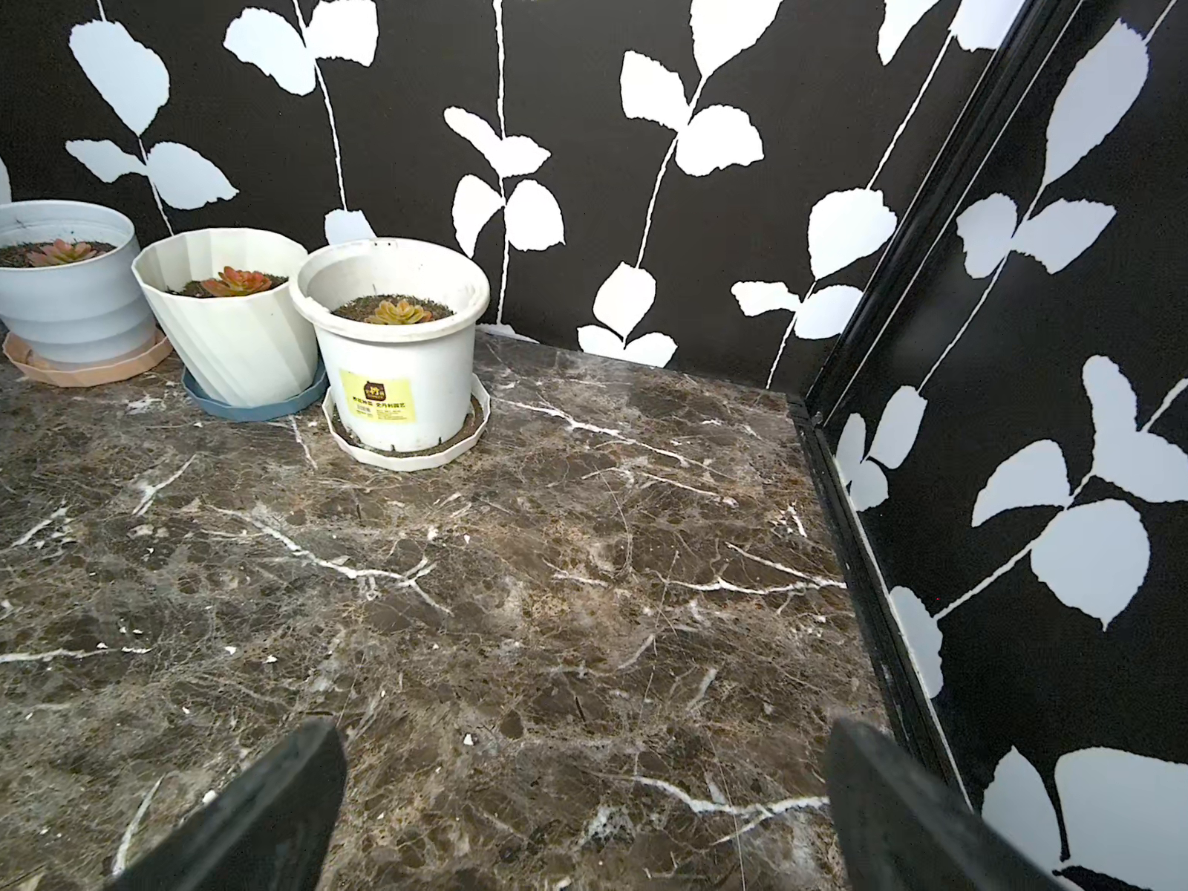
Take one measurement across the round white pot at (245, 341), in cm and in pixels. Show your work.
True span ~ 16.9 cm
Edges: (216, 228), (235, 406)
Span in the image = sqrt((235 - 216)**2 + (406 - 228)**2) = 179 px
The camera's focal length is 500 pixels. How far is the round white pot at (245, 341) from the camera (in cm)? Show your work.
Distance from the camera = focal length * true span / span in the image = 500 * 16.9 / 179 = 47.2 cm
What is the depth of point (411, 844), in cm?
29.1
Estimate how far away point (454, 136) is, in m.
0.567
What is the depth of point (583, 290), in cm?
66.7
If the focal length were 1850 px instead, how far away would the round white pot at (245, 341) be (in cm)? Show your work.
Distance from the camera = focal length * true span / span in the image = 1850 * 16.9 / 179 = 174.7 cm
